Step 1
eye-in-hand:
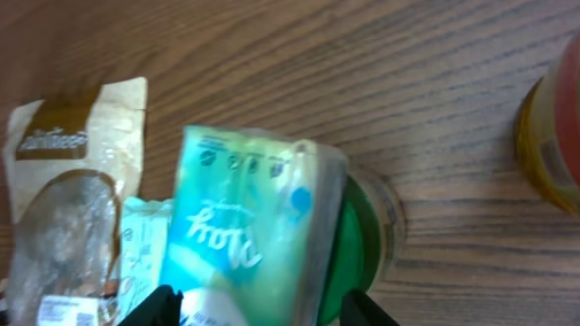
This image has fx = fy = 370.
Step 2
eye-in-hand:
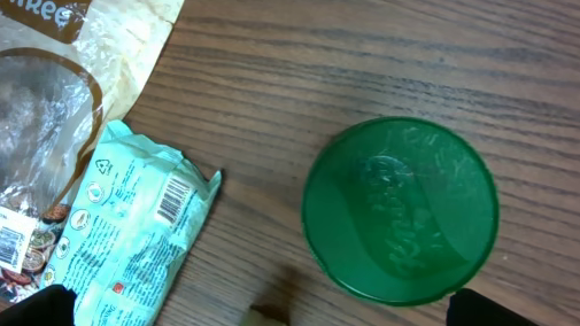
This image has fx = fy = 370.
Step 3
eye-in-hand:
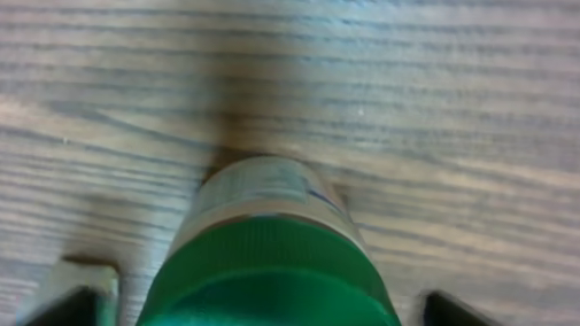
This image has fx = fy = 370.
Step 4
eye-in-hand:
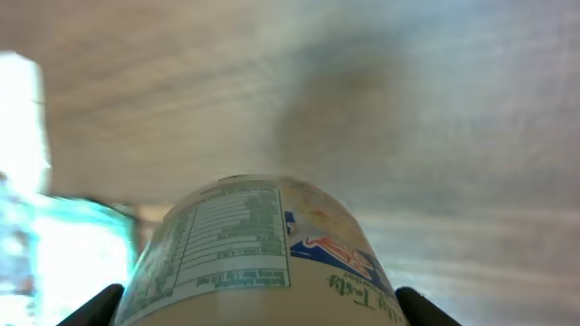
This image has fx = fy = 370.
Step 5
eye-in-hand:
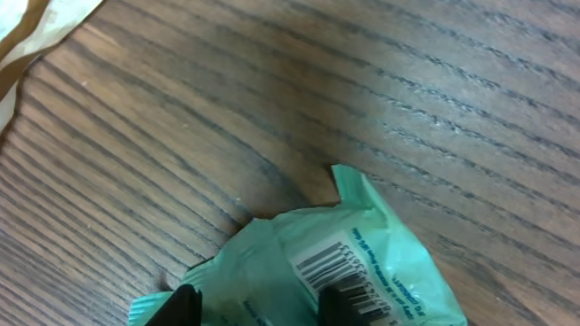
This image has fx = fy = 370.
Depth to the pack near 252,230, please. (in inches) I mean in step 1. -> The pack near 252,230 sits about 4 inches away.
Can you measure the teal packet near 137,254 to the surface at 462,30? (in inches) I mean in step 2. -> Best guess: 9 inches.
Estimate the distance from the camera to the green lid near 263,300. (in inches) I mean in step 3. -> The green lid near 263,300 sits about 3 inches away.
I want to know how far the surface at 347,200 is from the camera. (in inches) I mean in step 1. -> I'd estimate 5 inches.
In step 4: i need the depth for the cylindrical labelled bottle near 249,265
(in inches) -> Its depth is about 3 inches.
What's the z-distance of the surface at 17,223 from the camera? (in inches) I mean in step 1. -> Approximately 11 inches.
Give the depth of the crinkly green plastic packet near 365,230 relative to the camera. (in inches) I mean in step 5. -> Somewhere near 3 inches.
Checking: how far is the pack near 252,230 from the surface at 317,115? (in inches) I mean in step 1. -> It's about 5 inches.
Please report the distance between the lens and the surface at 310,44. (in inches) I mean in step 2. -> The surface at 310,44 sits about 8 inches away.
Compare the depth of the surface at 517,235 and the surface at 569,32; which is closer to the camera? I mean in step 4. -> The surface at 569,32 is nearer.
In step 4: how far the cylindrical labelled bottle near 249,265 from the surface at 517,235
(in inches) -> Straight line: 7 inches.
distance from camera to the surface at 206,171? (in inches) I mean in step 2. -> It's about 9 inches away.
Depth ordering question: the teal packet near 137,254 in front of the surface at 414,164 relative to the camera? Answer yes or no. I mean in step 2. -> no
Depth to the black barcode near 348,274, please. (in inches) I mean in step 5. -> 3 inches or so.
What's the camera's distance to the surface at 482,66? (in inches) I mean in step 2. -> Roughly 8 inches.
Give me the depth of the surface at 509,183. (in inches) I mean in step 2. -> 8 inches.
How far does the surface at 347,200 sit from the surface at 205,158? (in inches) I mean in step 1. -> That's roughly 2 inches.
